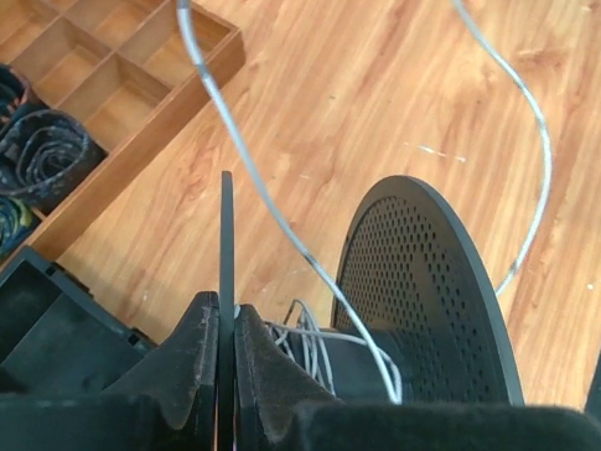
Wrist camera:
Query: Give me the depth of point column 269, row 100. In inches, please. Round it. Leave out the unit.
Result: 21
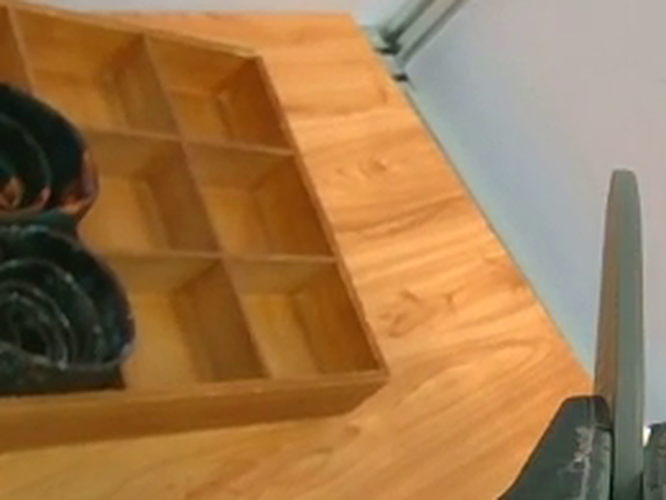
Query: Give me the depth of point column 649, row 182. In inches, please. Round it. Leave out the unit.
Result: 36
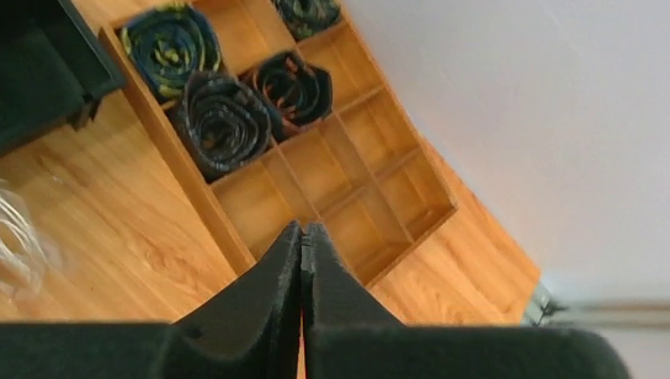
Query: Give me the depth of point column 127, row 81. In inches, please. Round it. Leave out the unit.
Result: 19
